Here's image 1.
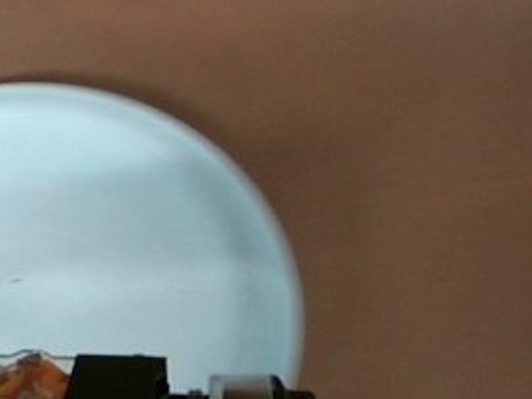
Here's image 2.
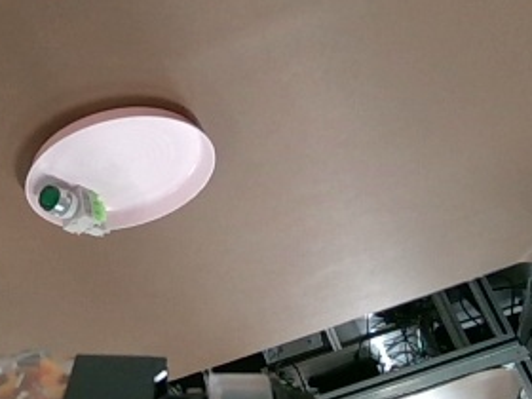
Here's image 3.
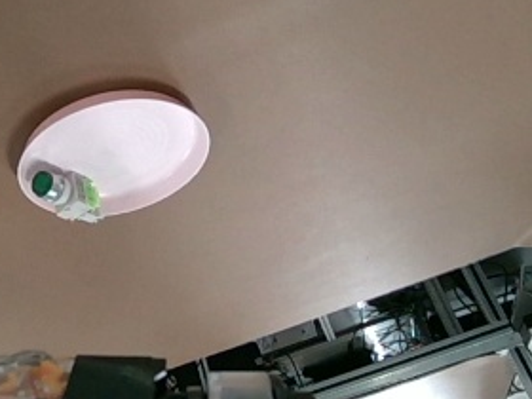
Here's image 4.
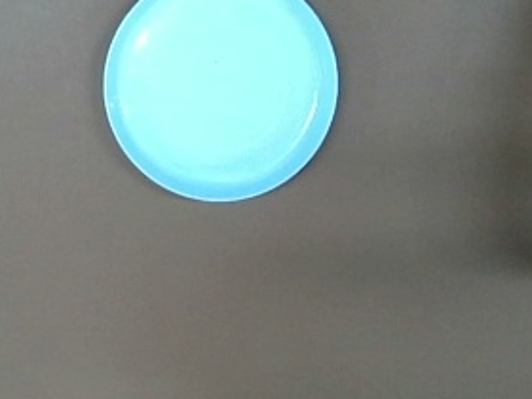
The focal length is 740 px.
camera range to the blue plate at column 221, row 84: 59.7 cm
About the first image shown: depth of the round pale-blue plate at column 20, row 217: 24.5 cm
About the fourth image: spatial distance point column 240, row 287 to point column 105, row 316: 11.9 cm
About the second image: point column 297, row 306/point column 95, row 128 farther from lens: Point column 297, row 306
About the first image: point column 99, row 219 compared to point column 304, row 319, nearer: Point column 99, row 219
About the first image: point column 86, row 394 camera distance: 13.5 cm
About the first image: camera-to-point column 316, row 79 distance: 26.5 cm
